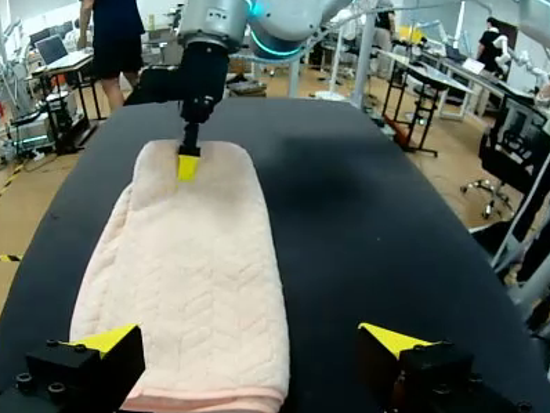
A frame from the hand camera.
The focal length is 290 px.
> Taking the pink towel at [198, 276] as the closer one, how much farther is the black table at [387, 235]? (Unit: m)
About 0.113 m
> Taking pixel [213, 134] as the closer one, how much farther is pixel [8, 147]? (Unit: m)
About 1.046 m
> Taking pixel [201, 194] as the closer one, how much farther is pixel [22, 217]? (Unit: m)
About 0.869 m
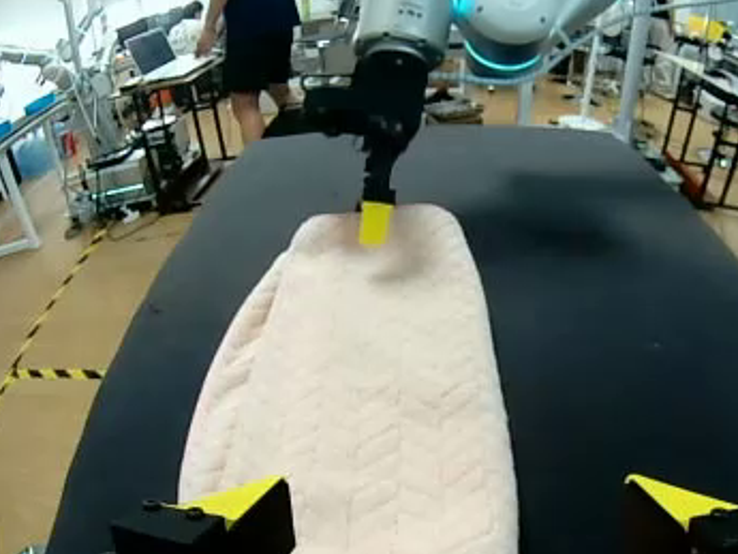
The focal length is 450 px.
> Taking pixel [593, 514] as the closer one, how much farther is pixel [636, 294]? (Unit: m)
About 0.154 m
> Taking pixel [349, 499] as the closer one, how much farther is pixel [655, 182]? (Unit: m)
About 0.339 m
> Taking pixel [518, 60] as the closer one, how much farther is pixel [191, 165]? (Unit: m)
About 1.824 m
